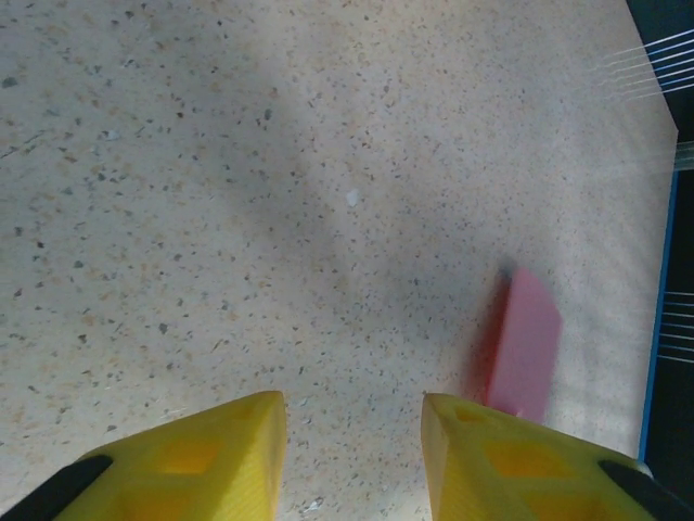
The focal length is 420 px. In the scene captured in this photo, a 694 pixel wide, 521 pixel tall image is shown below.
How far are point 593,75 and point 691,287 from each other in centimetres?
46.8

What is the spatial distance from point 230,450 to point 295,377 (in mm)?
147

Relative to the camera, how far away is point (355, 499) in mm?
240

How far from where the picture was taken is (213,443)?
0.071 m

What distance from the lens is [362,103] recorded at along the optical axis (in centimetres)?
23.5

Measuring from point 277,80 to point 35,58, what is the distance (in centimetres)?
9.4

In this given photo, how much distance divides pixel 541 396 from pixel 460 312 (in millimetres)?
165

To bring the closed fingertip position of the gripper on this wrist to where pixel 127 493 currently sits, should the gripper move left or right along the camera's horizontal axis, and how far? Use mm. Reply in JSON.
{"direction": "left", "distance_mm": 32}

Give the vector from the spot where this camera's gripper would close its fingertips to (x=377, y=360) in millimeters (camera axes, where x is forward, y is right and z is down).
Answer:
(155, 17, 25)

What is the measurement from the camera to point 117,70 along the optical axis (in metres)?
0.154

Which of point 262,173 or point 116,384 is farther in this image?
point 262,173

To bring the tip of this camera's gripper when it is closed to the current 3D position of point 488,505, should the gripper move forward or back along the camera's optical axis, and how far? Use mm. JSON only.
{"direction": "back", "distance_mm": 40}

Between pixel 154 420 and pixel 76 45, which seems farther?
pixel 154 420

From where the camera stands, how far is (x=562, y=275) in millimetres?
417

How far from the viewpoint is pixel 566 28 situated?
0.411 metres

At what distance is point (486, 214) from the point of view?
0.322 metres

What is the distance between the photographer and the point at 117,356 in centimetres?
15.7

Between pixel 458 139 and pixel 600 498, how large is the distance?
0.271m

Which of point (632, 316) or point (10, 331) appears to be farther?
point (632, 316)

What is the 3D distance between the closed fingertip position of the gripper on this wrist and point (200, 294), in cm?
10.7

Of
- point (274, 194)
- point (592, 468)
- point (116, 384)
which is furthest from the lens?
point (274, 194)

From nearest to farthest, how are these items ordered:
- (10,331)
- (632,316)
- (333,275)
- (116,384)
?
(10,331), (116,384), (333,275), (632,316)

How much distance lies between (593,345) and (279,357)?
0.424 meters

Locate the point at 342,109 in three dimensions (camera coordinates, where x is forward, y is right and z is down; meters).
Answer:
(0.226, -0.003, -0.081)

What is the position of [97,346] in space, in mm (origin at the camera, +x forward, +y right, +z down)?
(152, -91, 32)

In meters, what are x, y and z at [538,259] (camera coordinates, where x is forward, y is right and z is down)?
(0.382, 0.174, 0.000)

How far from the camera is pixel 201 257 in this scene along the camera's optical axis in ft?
0.581
